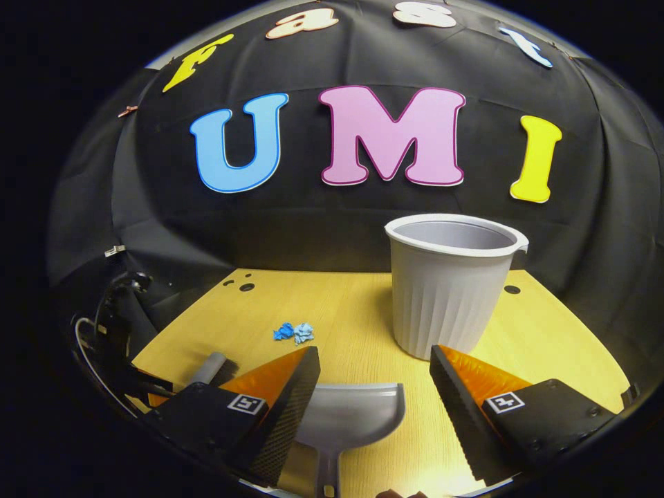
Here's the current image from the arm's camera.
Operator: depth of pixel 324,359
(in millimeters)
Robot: 373mm, roughly.
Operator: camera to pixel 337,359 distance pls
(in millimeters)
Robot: The depth is 369mm.
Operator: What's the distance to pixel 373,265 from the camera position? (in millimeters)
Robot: Close to 667mm.
